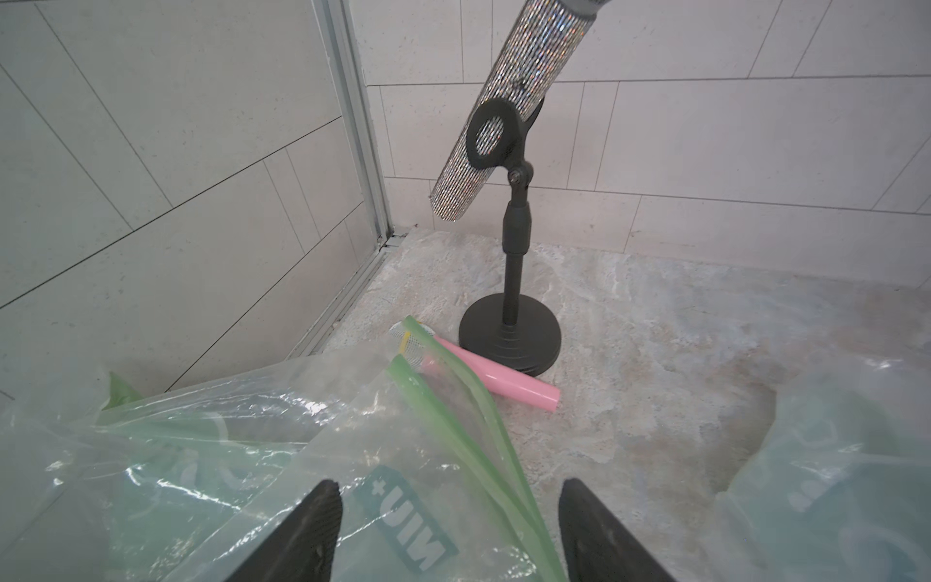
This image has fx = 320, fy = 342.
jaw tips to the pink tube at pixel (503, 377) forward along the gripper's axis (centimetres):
18.0
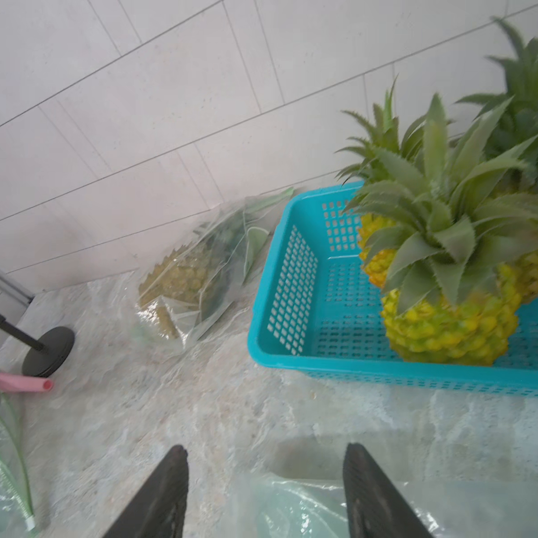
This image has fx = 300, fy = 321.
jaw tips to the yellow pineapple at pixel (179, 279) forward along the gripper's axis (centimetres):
32.3
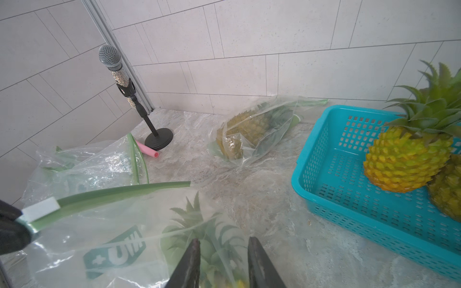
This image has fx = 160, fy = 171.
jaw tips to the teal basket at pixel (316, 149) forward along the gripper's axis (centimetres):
25.8
